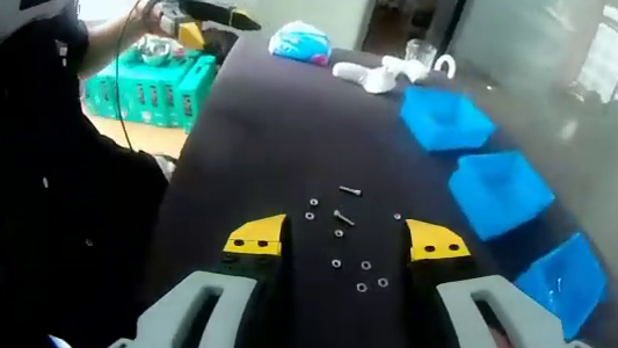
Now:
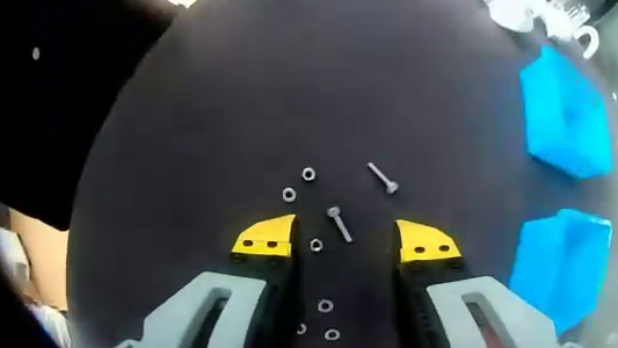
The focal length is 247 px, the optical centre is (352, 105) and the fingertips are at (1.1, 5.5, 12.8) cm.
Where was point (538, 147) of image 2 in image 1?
[431, 146]
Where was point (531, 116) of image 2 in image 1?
[417, 132]
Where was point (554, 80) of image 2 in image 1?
[424, 105]
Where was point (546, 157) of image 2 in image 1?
[440, 147]
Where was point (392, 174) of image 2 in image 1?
[353, 188]
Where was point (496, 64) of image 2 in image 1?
[381, 116]
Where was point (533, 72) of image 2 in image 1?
[406, 109]
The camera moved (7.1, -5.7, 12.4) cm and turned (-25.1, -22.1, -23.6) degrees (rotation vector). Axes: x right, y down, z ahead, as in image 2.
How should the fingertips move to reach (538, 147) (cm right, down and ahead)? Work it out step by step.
In image 1: (431, 146)
Lens distortion: too large to triangulate
Estimated depth ~ 19.3 cm
Right of the camera ~ 18.7 cm
Down from the camera ~ 4.2 cm
Offset = (right, down, depth) - fingertips = (18.7, 4.2, 19.3) - (1.1, 5.5, 12.8) = (17.6, -1.3, 6.5) cm
Would the fingertips close on that exact spot? no
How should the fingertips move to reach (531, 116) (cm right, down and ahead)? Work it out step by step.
In image 1: (417, 132)
Lens distortion: large, but it has little effect on this depth
Without the rotation = (417, 132) rotated by (25.1, 22.1, 23.6) degrees = (542, 70)
Disparity in y = 70 - 116 = -46 px
Pixels from centre = 70 - 105 = -35 px
Depth = (focal length * move down - pixels from centre * move ahead) / disparity = (247 * (-5.7) - (-35) * 12.4) / (-46) = (-1407.9 - (-434)) / (-46) = -973.9 / (-46) = 21.2 cm
Right of the camera ~ 19.1 cm
Down from the camera ~ 1.2 cm
Offset = (right, down, depth) - fingertips = (19.1, 1.2, 21.2) - (1.1, 5.5, 12.8) = (18.0, -4.3, 8.4) cm
Would the fingertips close on that exact spot? no
